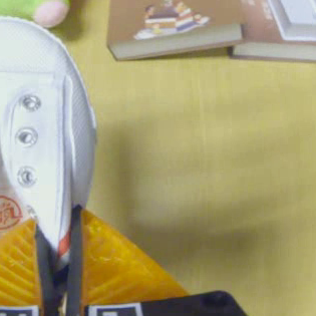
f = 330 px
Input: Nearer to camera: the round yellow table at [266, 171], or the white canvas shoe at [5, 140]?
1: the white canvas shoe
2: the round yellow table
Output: 1
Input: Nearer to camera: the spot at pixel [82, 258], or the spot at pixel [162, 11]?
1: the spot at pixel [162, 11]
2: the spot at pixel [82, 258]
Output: 2
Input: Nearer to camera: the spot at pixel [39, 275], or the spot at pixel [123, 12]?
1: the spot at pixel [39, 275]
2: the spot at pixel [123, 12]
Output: 1
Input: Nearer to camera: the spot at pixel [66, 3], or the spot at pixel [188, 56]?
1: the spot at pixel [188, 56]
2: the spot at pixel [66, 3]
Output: 2
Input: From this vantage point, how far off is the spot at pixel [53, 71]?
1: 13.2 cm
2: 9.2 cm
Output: 1
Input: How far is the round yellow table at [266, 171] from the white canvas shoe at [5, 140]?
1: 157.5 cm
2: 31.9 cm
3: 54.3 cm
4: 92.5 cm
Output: 2
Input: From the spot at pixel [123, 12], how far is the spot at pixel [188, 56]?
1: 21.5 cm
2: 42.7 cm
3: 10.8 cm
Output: 3
